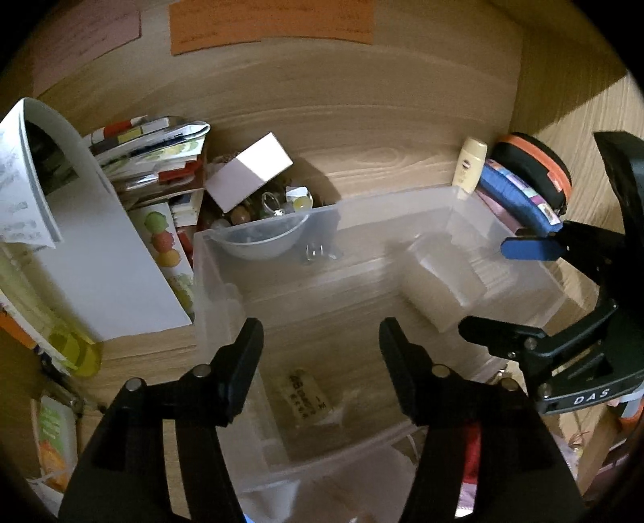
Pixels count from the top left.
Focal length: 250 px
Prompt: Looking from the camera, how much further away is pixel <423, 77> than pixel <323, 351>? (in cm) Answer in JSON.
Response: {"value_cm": 4.6}

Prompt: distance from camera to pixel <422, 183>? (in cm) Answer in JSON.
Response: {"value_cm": 35.4}

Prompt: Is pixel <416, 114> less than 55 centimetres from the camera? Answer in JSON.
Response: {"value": true}

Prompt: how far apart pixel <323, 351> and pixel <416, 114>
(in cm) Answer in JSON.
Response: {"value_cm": 30.2}

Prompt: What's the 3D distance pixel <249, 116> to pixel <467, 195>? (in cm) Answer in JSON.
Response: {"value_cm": 23.4}

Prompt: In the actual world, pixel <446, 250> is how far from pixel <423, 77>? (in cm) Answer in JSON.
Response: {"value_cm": 23.3}

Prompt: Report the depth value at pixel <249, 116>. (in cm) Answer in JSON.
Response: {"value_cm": 21.2}

